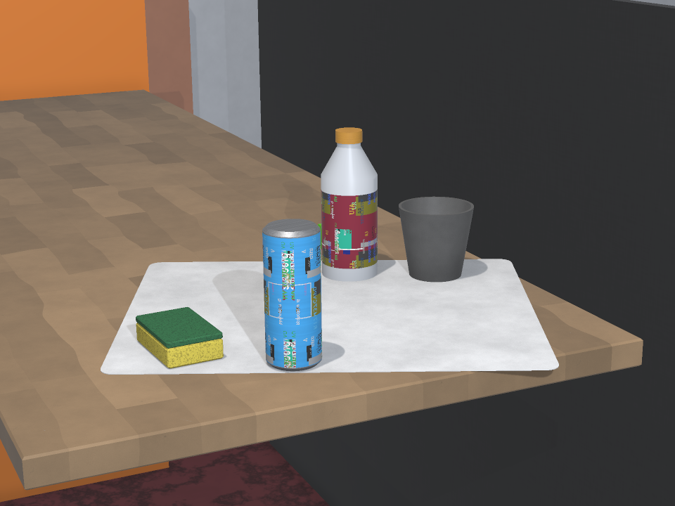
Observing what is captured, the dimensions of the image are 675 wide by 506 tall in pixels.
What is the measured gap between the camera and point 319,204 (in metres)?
1.756

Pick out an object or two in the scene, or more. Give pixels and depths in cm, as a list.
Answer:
- can (292,294): 113.5 cm
- cup (435,236): 138.7 cm

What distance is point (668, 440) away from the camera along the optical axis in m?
1.666

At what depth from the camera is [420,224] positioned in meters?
1.386

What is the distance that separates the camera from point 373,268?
142.7 centimetres

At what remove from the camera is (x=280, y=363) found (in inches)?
45.56

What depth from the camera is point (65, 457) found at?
1.009 metres

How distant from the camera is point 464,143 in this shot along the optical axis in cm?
205.2

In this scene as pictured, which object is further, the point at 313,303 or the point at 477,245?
the point at 477,245

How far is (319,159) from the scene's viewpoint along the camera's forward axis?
8.537 ft

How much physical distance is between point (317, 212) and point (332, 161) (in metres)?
0.318

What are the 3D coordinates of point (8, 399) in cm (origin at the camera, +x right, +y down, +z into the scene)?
(-29.0, 12.9, 110.5)

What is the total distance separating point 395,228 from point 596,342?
460 mm

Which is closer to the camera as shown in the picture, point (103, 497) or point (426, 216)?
point (426, 216)

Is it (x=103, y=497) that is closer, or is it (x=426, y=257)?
(x=426, y=257)

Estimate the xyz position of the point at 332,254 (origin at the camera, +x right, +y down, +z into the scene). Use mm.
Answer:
(-5, 2, 1414)

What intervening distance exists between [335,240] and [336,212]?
0.107 feet

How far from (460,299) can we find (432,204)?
0.484 feet
